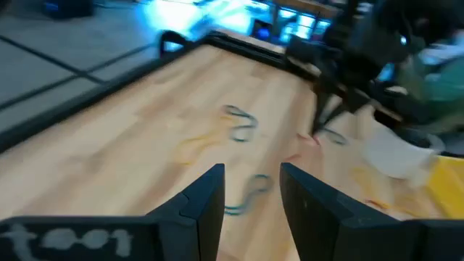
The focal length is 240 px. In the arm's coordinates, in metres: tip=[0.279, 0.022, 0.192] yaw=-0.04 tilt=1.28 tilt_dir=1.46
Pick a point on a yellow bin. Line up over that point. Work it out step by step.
Yellow bin: at (445, 185)
Spot straight below the gripper: below the image
Error right in the image ≈ 0.375 m
Error up in the image ≈ 0.177 m
Image right, in the arm's axes = (cos(yaw), sin(yaw)) = (cos(-0.04), sin(-0.04)) = (0.999, -0.040)
Image up, in the arm's axes = (-sin(yaw), cos(yaw)) = (0.040, 0.999)
Move = error right × image right + error up × image up = 0.375 × (0.999, -0.040) + 0.177 × (0.040, 0.999) = (0.382, 0.162) m
Goal = tip + move = (0.279, 0.022) + (0.382, 0.162) = (0.661, 0.184) m
Length of the move = √(0.382² + 0.162²) = 0.415 m
Lined up before the move (within 0.02 m)? 0.415 ≥ 0.02, so no
